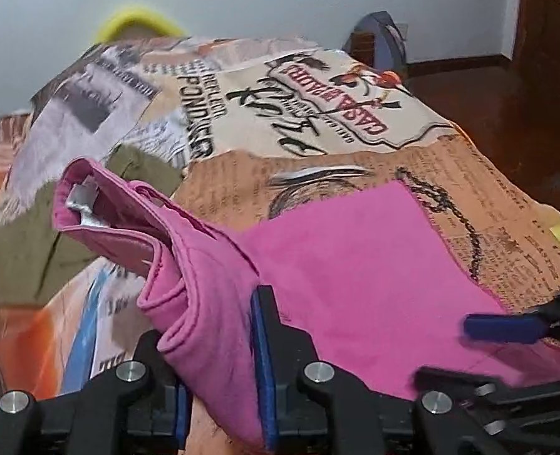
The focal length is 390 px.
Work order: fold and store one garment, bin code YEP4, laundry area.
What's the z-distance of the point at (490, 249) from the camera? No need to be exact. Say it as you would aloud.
thirty-six centimetres
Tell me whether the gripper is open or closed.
The gripper is closed on a bunched-up part of the cloth.
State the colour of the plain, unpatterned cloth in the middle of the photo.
The plain cloth is pink.
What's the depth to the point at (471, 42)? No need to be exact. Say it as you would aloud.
one hundred eighty-nine centimetres
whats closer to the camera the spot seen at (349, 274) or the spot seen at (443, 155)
the spot seen at (349, 274)
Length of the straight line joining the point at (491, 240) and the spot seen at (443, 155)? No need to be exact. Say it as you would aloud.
fifteen centimetres
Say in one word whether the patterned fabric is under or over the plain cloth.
Under
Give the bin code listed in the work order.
The bin code is YEP4.
